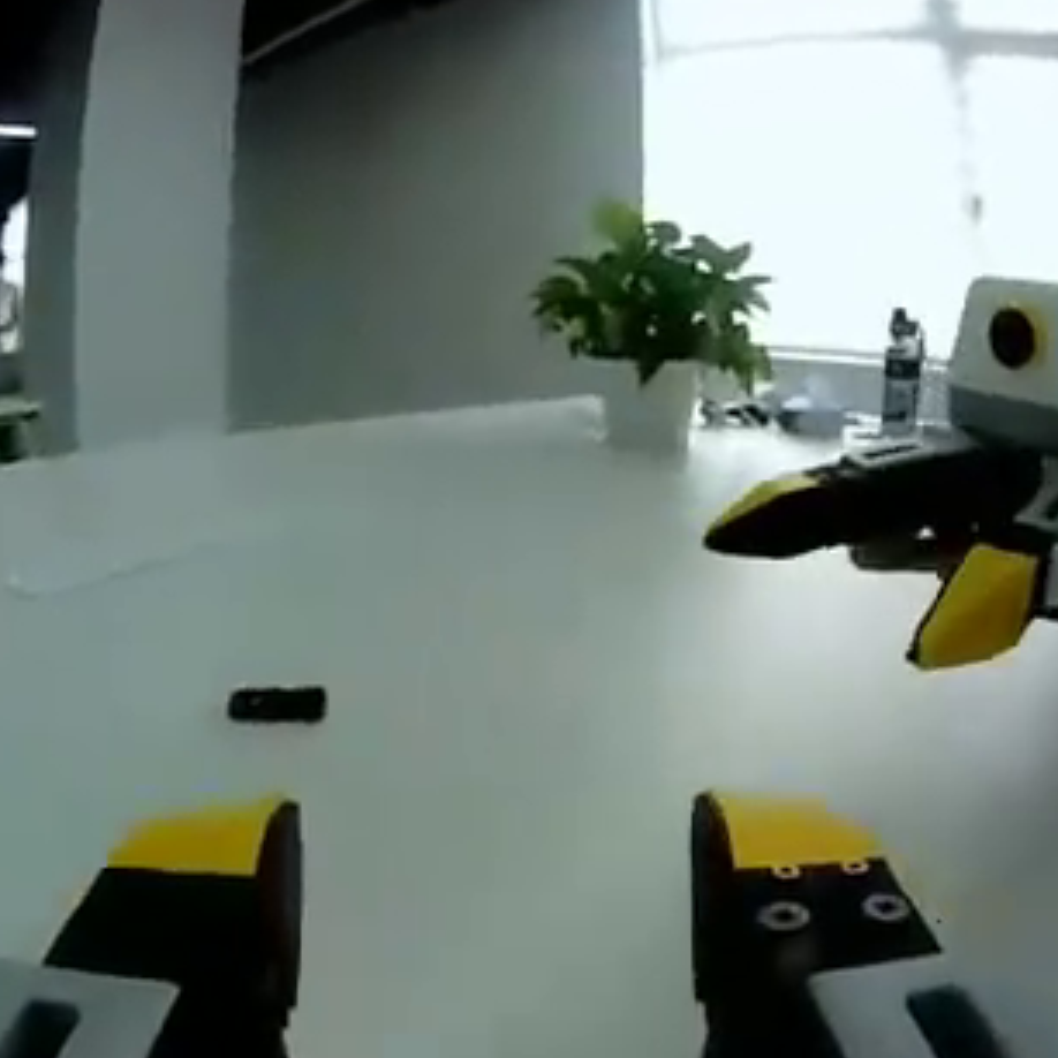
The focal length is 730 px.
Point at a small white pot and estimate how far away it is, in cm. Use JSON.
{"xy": [651, 416], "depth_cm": 103.7}
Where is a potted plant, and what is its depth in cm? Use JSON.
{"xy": [658, 305], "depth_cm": 101.3}
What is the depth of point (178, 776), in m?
0.242
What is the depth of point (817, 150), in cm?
213.6
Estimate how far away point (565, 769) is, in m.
0.258
